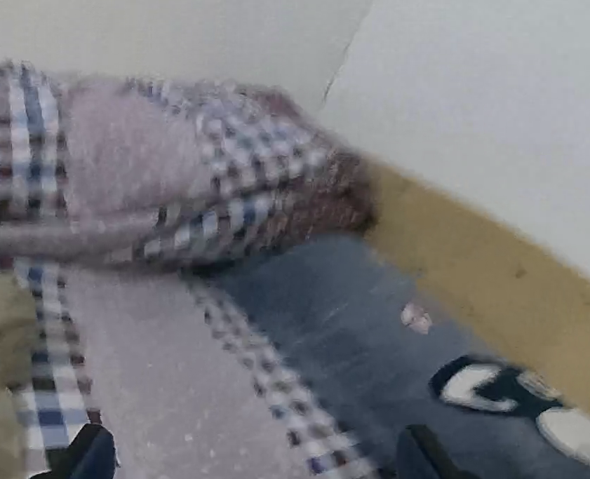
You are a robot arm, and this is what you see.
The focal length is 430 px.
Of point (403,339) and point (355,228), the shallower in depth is point (403,339).
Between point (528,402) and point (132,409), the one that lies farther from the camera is point (528,402).
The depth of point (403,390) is 55.9 cm.
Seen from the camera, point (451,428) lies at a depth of 48.5 cm.
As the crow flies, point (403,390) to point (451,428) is 9.4 cm.
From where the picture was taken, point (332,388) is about 61.5 cm away.
